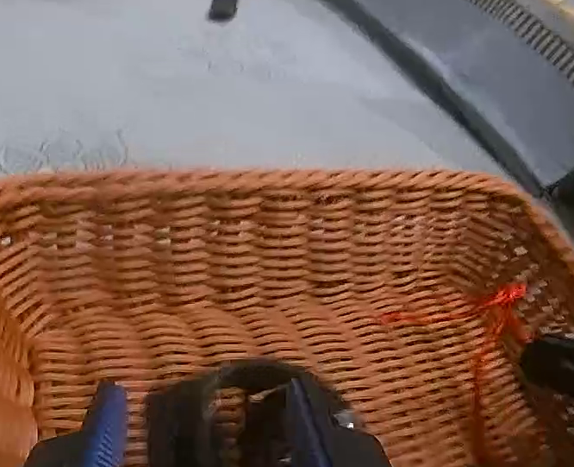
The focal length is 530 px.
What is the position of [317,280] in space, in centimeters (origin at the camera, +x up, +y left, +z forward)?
(-2.2, -1.5, 25.4)

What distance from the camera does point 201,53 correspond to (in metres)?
0.490

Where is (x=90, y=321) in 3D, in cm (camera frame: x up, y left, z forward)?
(-3.7, 8.3, 21.2)

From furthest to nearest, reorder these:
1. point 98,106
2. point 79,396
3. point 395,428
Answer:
point 98,106 → point 395,428 → point 79,396

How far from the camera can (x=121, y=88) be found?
1.309 feet

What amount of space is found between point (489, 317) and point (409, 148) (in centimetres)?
20.6

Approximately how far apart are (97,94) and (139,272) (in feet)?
0.723

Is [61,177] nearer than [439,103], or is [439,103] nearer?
[61,177]

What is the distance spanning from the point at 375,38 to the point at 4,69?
0.509 meters

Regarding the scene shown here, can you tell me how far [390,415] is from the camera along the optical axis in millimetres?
212

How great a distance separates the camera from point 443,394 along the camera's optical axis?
0.229 metres

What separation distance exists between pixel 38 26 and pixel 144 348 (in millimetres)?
430

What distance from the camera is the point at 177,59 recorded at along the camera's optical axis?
0.467m

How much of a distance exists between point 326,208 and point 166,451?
13.6cm

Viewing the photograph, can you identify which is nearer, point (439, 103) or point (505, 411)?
point (505, 411)

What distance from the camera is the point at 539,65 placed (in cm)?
49.0

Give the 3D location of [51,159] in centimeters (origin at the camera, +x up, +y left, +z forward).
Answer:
(4.8, 14.6, 30.6)

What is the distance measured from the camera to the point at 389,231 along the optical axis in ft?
0.864

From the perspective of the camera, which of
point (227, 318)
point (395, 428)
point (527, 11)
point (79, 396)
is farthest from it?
point (527, 11)

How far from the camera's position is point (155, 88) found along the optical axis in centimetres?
40.9

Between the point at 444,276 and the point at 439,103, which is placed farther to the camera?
the point at 439,103

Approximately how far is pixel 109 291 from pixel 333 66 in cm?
41.3

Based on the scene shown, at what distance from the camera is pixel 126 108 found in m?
0.375
